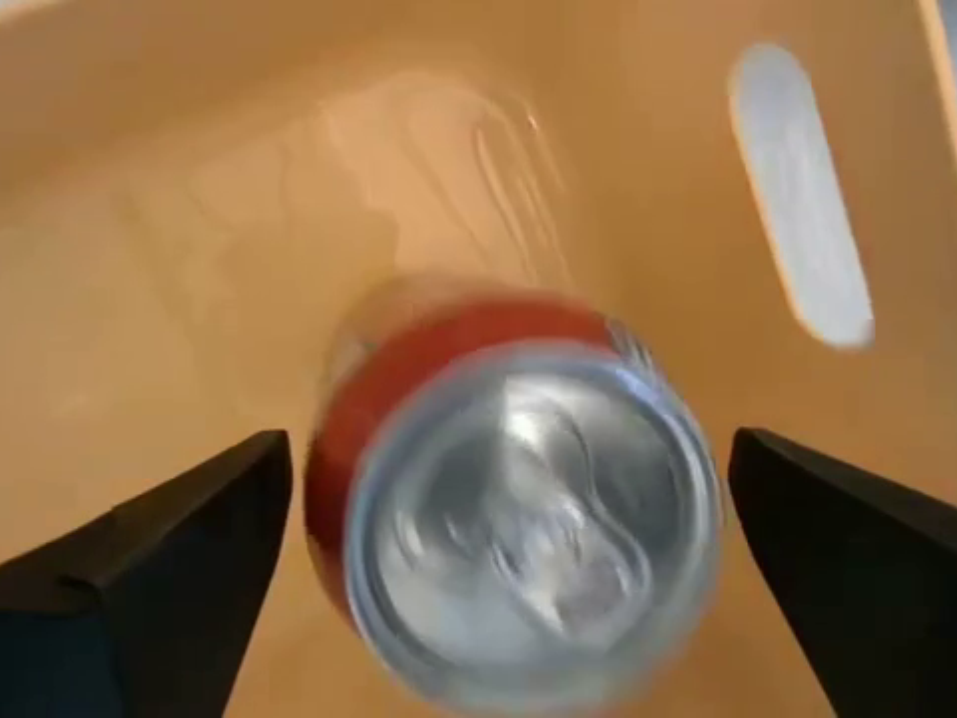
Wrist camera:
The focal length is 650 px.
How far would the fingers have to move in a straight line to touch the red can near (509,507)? ~1.5 cm.
